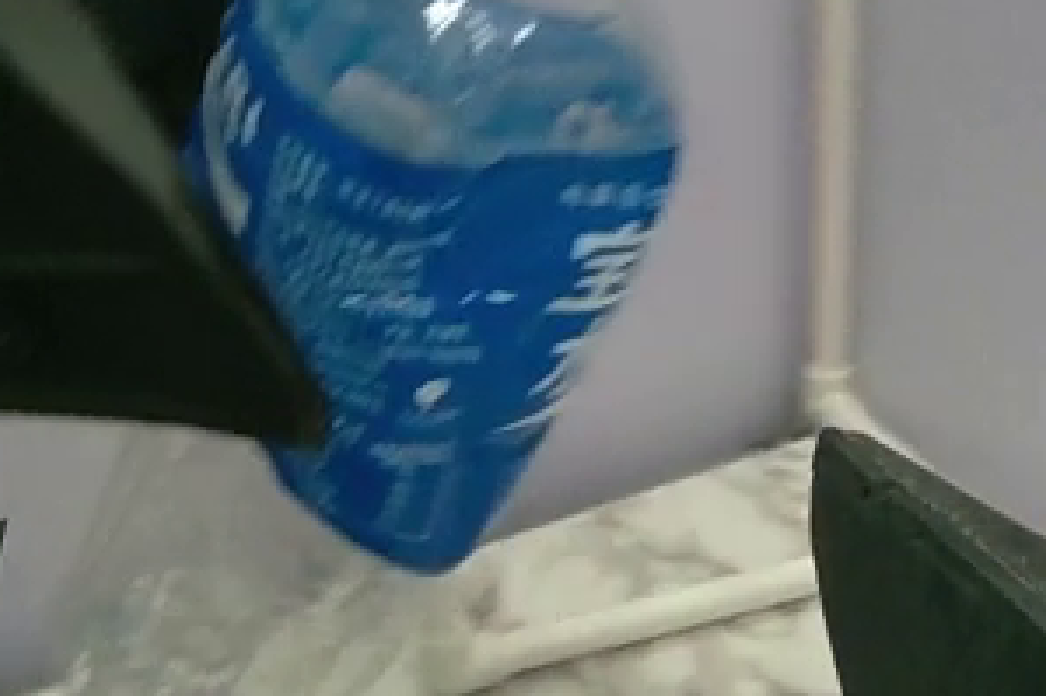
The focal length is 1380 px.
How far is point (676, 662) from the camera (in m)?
0.848
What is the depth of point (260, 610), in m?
0.228
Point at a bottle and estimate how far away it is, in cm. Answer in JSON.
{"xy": [432, 152], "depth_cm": 16.1}
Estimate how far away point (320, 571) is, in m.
0.216
